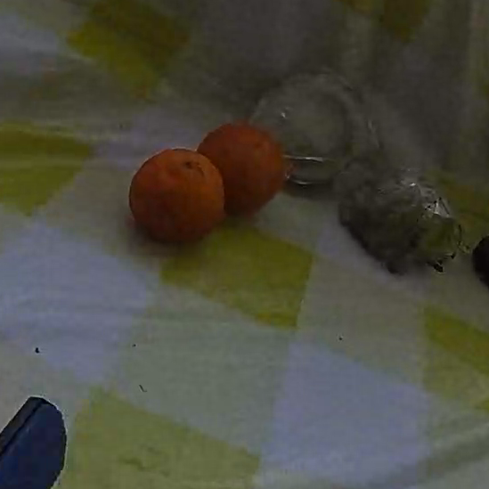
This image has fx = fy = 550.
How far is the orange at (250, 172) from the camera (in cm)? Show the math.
True size ≈ 4.0 cm
Endpoints: (228, 124), (265, 203)
Size in pixels = √((265 − 228)² + (203 − 124)²) = 87 px
Depth = focal length × true size / size in pixels = 550 × 4.0 / 87 = 25.3 cm
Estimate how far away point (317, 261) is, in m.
0.25
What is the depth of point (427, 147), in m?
0.33
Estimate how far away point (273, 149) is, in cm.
24.6
